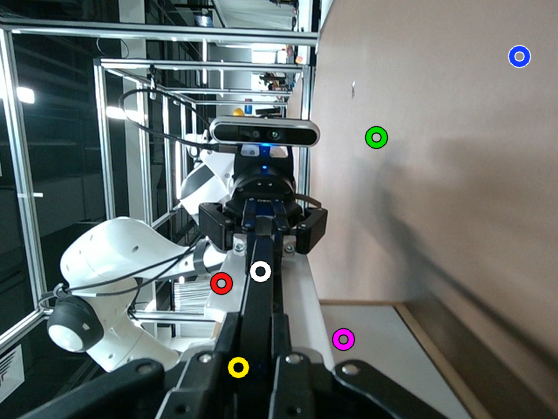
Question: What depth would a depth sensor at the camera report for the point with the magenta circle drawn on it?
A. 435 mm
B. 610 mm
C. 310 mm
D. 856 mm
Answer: C. 310 mm

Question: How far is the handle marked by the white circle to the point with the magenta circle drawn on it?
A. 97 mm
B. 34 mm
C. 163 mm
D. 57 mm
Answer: C. 163 mm

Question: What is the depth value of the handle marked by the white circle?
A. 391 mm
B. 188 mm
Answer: B. 188 mm

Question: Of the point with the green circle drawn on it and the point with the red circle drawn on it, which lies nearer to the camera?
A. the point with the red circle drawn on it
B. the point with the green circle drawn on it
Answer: A. the point with the red circle drawn on it

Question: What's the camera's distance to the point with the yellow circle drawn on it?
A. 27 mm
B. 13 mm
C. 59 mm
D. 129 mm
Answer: D. 129 mm

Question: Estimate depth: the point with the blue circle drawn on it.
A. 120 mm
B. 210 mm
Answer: B. 210 mm

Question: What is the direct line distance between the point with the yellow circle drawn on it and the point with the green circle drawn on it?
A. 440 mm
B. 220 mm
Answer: A. 440 mm

